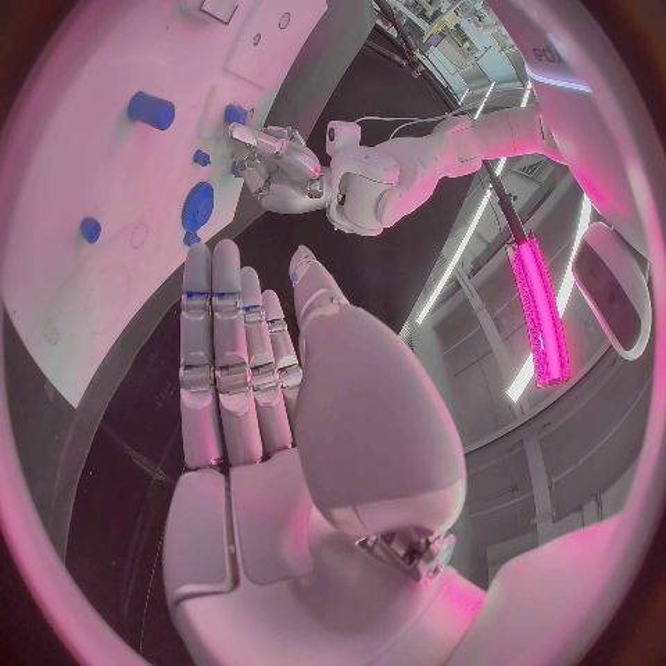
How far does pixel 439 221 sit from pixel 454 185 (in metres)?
0.28

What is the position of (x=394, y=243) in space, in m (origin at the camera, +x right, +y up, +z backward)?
(0.452, 0.474, -1.153)

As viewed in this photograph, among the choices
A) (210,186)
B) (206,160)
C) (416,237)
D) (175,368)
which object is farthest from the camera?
(416,237)

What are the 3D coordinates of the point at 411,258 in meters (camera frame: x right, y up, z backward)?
(0.600, 0.417, -1.218)

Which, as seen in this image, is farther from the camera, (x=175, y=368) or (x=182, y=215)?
(x=175, y=368)

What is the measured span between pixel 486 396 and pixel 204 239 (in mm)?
3107

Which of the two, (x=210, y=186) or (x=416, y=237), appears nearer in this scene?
(x=210, y=186)

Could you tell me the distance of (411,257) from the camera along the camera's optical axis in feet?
3.98

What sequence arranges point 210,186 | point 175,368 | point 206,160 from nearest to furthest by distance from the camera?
point 206,160, point 210,186, point 175,368

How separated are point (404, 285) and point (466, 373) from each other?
2.06m

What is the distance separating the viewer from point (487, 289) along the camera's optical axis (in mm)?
2270

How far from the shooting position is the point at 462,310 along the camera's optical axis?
2447 millimetres

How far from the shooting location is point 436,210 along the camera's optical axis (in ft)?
3.61

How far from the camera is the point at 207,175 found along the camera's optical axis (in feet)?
0.65

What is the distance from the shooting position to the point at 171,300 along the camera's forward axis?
263 mm

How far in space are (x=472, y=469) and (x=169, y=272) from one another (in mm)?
2197

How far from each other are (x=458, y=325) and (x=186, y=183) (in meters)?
3.20

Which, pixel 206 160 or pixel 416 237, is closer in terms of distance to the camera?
pixel 206 160

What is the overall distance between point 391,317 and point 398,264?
1.090 ft

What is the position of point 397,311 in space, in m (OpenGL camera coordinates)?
(0.541, 0.125, -1.377)

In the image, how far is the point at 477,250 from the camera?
2.41 meters

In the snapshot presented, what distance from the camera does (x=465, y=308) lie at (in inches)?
95.05

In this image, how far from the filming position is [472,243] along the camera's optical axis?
96.25 inches
